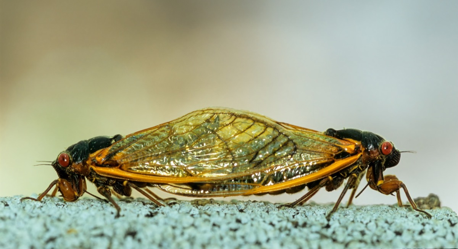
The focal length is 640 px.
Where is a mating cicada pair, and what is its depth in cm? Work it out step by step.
Location: (229, 160)
Endpoints: (53, 162), (400, 157)
Size in pixels = sqrt((400 - 53)**2 + (162 - 157)**2) = 347 px
Actual size ~ 5.3 cm
Depth = focal length * actual size / size in pixels = 640 * 5.3 / 347 = 9.8 cm
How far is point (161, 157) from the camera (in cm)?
9.8
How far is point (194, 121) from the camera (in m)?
0.101
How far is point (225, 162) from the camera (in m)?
0.096
